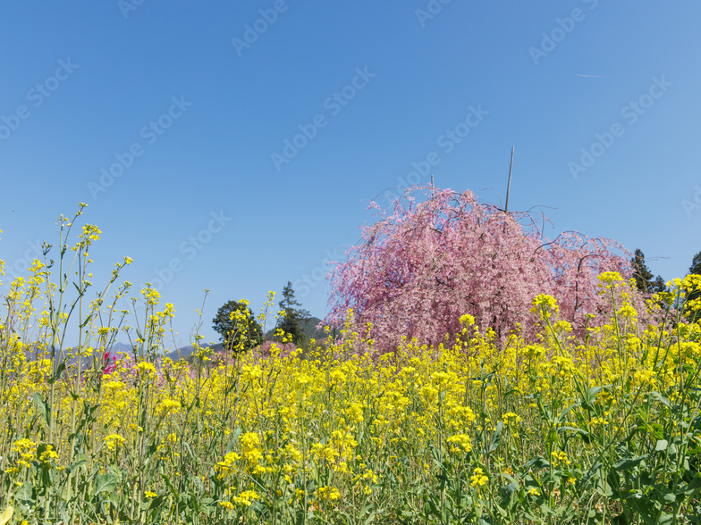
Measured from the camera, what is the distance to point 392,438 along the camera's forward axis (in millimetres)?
3382

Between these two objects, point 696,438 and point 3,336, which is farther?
point 3,336

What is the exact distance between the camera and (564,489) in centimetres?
204

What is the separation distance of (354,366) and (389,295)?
576cm

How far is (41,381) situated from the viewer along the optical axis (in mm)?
3623

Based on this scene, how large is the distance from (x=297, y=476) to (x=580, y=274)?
9.17m

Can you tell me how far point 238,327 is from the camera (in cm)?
331

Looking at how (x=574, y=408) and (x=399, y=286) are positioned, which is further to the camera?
(x=399, y=286)

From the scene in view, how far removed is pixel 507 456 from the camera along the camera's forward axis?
288 cm

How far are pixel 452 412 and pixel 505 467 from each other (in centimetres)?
60

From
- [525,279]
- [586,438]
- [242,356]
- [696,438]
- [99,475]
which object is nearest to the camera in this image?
[696,438]

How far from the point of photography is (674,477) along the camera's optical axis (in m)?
1.74

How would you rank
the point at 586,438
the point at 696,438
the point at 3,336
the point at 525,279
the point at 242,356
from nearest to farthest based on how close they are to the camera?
1. the point at 696,438
2. the point at 586,438
3. the point at 3,336
4. the point at 242,356
5. the point at 525,279

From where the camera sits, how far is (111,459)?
10.4ft

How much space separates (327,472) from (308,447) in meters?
0.37

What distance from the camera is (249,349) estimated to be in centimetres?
353

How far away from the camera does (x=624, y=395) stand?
2.00 m

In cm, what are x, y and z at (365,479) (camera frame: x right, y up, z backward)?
(9, -122, -261)

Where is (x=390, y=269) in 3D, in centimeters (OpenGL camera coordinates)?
(87, -15, -997)

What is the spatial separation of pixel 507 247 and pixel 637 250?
3457 centimetres

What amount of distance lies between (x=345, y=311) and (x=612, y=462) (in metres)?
8.62

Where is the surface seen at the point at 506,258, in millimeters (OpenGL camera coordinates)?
(3110, 76, -9088)
